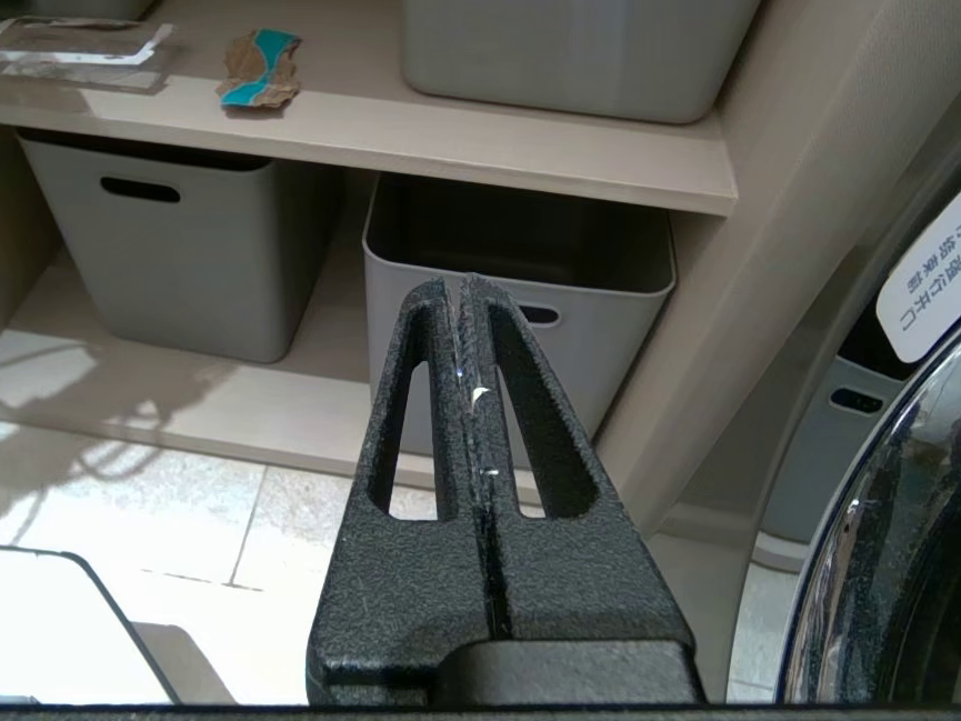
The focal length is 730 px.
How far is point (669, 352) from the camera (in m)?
0.591
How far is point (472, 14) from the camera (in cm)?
48.4
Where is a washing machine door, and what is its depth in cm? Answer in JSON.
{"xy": [960, 477], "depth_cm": 25.7}
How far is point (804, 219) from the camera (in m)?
0.431
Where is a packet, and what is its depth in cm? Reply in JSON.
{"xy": [260, 71], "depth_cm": 55.5}
